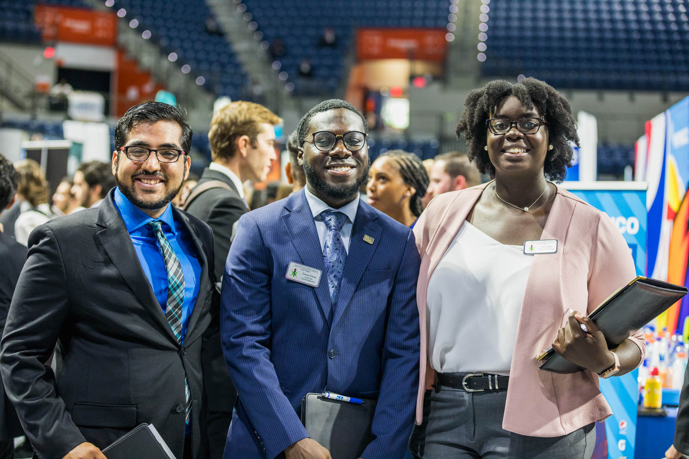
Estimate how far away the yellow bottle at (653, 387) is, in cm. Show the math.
Endpoints: (654, 367), (652, 408)
Real size: about 20.0 cm
Size in pixels = sqrt((654 - 652)^2 + (408 - 367)^2) = 41 px
Focal length: about 630 px
Distance from the camera = focal length * real size / size in pixels = 630 * 20.0 / 41 = 307.3 cm
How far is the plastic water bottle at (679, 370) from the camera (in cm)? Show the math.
Endpoints: (682, 346), (675, 389)
Real size: about 23.2 cm
Size in pixels = sqrt((682 - 675)^2 + (389 - 346)^2) = 44 px
Distance from the camera = focal length * real size / size in pixels = 630 * 23.2 / 44 = 332.2 cm
